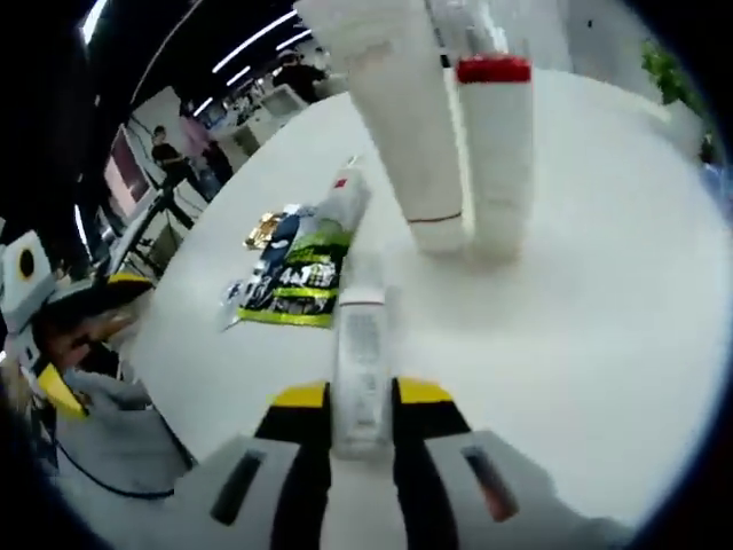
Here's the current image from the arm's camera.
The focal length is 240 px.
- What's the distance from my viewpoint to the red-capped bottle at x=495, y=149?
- Maybe 92 mm.
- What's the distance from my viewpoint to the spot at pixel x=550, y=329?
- Maybe 110 mm.
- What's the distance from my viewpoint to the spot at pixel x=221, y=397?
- Maybe 172 mm.
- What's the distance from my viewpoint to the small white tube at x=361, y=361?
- Maybe 104 mm.
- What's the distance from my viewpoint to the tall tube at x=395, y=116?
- Maybe 100 mm.
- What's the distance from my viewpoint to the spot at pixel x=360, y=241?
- Maybe 213 mm.
